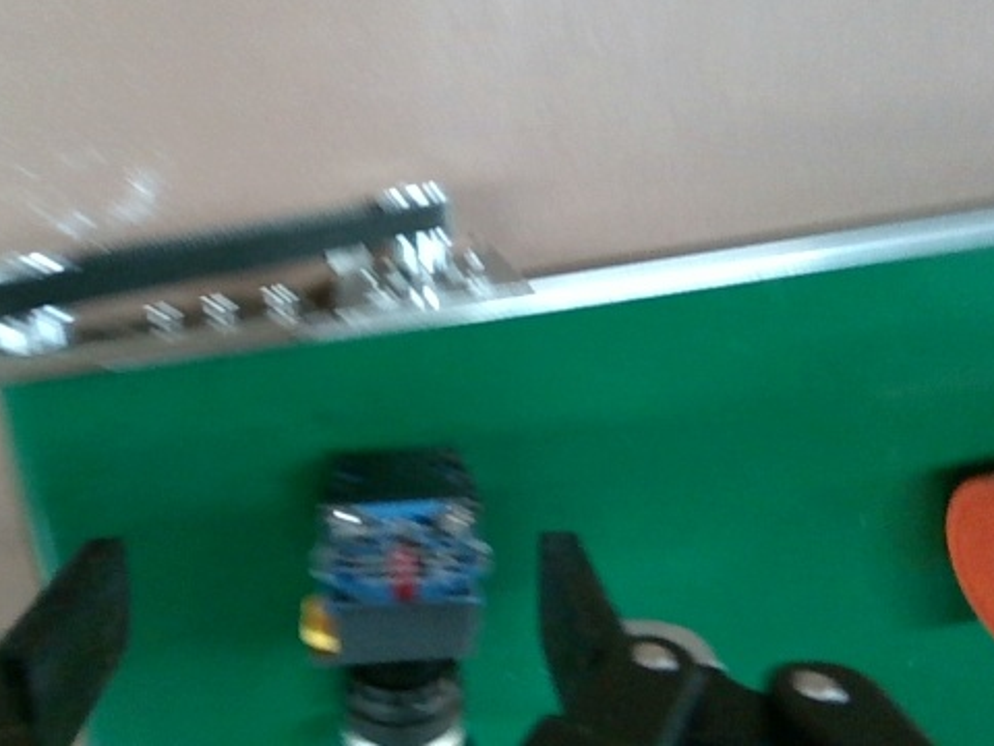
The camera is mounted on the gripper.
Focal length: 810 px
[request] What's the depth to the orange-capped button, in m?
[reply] Roughly 0.198m
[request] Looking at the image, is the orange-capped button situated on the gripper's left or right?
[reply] Right
